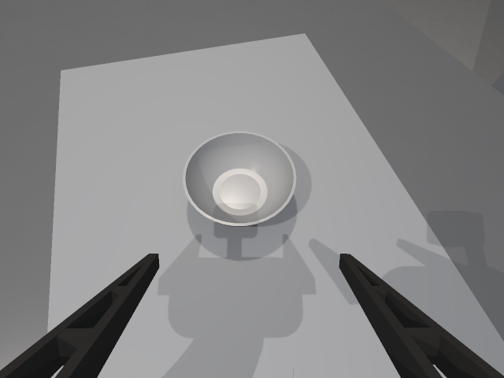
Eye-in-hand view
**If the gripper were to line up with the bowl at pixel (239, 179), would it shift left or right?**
Left

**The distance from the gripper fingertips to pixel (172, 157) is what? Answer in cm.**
27.7 centimetres

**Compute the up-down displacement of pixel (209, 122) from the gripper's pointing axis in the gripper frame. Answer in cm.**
Up: 5.8 centimetres

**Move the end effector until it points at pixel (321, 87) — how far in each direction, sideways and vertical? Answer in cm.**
Right: 11.2 centimetres, up: 11.0 centimetres

